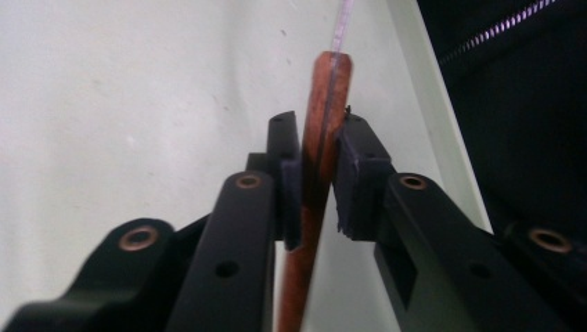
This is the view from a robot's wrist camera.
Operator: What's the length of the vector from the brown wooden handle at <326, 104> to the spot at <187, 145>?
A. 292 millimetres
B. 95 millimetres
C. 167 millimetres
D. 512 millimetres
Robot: B
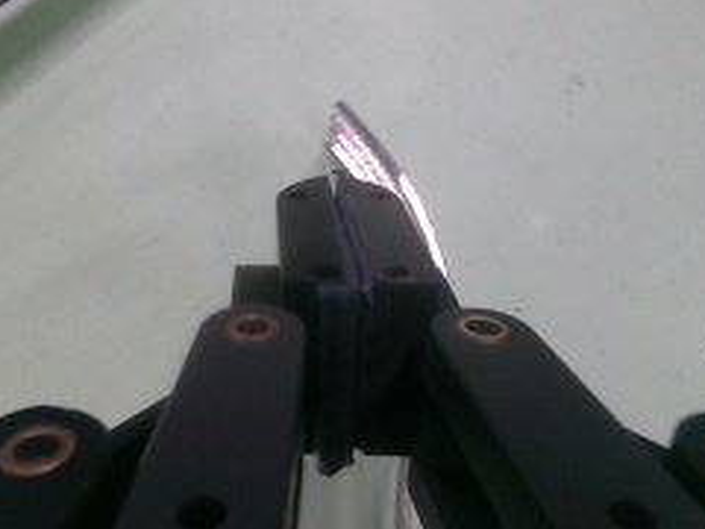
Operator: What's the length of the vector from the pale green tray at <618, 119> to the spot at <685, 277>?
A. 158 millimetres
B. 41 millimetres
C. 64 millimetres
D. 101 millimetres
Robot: B
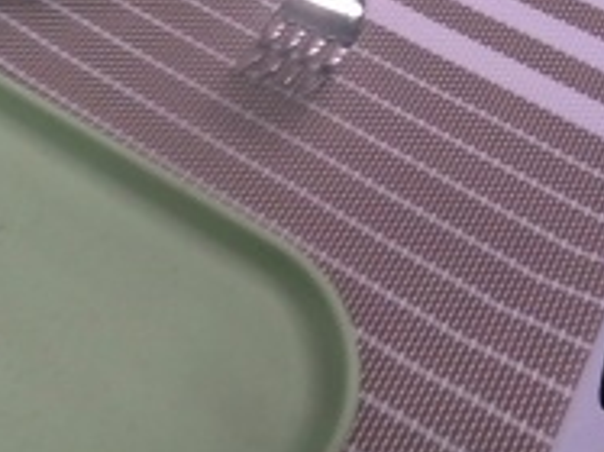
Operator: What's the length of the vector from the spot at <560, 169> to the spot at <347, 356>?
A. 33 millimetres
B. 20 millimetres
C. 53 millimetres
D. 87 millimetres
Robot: D
